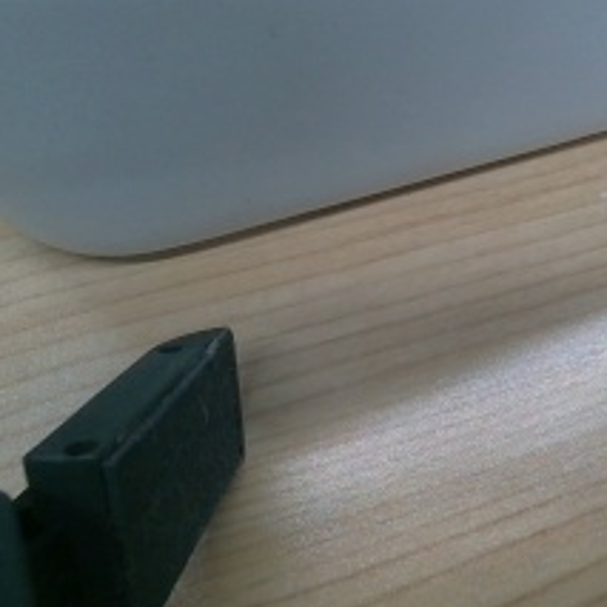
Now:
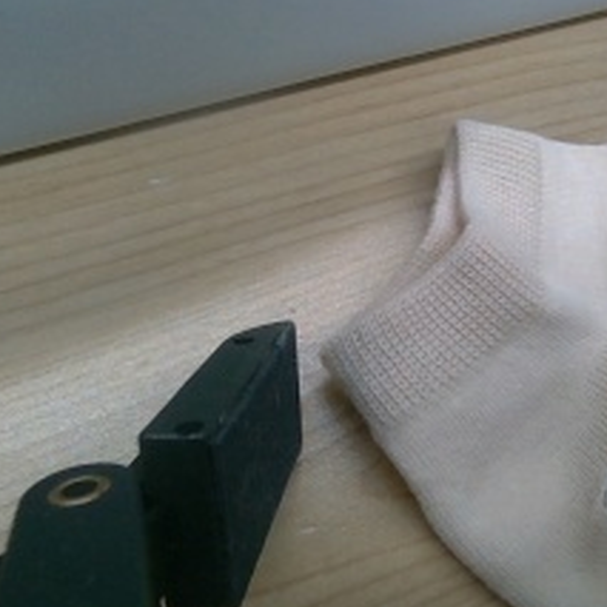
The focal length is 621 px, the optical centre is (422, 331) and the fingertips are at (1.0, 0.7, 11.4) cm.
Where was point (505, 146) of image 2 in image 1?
out of view
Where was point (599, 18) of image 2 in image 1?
out of view
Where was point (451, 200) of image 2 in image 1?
out of view
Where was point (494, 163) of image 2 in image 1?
out of view
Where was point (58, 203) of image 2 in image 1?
[522, 213]
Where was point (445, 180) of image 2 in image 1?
out of view
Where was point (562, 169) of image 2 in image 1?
out of view
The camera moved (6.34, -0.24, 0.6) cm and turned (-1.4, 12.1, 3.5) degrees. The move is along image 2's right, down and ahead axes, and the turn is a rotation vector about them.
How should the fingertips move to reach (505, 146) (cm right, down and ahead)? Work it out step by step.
Same point in image 1: out of view, so can't triangulate
Depth: about 12.6 cm
Right of the camera = (x - centre x) * depth / focal length = (505 - 422) * 12.6 / 621 = 1.7 cm
Down from the camera = (y - centre y) * depth / focal length = (146 - 331) * 12.6 / 621 = -3.8 cm
Offset = (right, down, depth) - fingertips = (1.7, -3.8, 12.6) - (1.0, 0.7, 11.4) = (0.7, -4.5, 1.2) cm
Between the fingers? no
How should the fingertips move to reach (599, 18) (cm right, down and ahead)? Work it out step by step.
Same point in image 1: out of view, so can't triangulate
Depth: about 17.7 cm
Right of the camera = (x - centre x) * depth / focal length = (599 - 422) * 17.7 / 621 = 5.0 cm
Down from the camera = (y - centre y) * depth / focal length = (18 - 331) * 17.7 / 621 = -8.9 cm
Offset = (right, down, depth) - fingertips = (5.0, -8.9, 17.7) - (1.0, 0.7, 11.4) = (4.0, -9.6, 6.3) cm
Between the fingers? no
